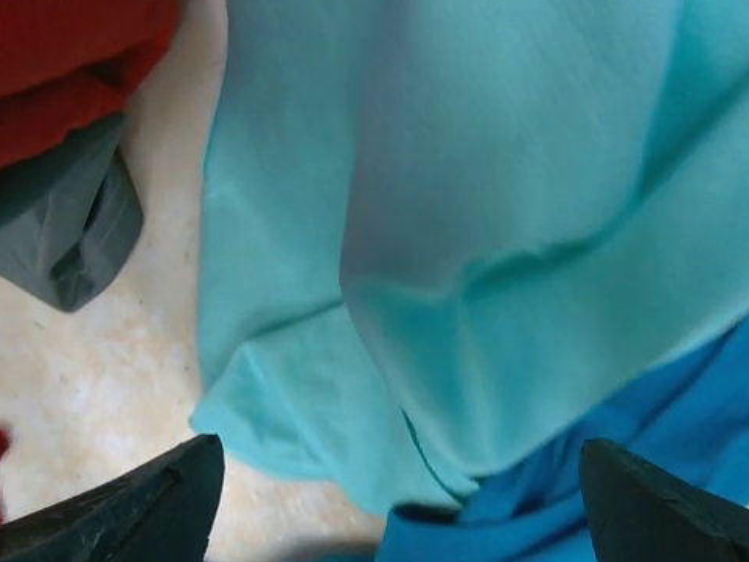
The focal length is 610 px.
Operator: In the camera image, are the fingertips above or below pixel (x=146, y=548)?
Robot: above
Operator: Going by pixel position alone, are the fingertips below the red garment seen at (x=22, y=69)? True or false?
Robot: true
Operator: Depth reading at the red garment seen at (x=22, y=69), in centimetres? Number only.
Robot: 17
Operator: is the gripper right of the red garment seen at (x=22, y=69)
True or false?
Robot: true
